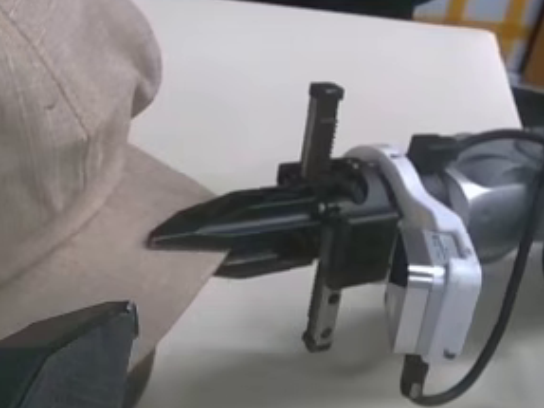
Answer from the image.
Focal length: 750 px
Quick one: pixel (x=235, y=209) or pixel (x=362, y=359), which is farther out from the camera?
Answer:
pixel (x=362, y=359)
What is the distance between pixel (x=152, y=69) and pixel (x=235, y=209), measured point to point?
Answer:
roughly 2.4 inches
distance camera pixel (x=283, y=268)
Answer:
roughly 12.0 inches
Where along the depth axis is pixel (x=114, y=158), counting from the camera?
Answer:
roughly 10.7 inches
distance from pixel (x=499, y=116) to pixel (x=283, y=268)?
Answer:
roughly 14.4 inches
